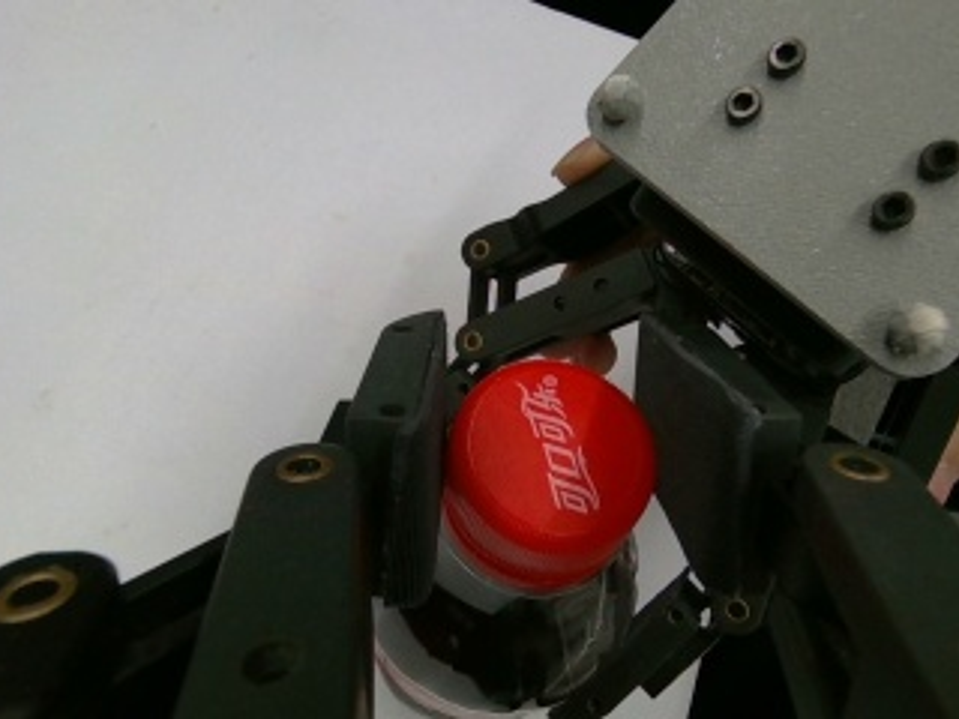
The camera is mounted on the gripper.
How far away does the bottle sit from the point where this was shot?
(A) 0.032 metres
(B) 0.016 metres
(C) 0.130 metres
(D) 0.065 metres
C
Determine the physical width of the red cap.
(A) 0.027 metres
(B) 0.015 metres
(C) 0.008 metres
A
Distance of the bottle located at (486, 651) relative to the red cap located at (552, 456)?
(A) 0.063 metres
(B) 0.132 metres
A
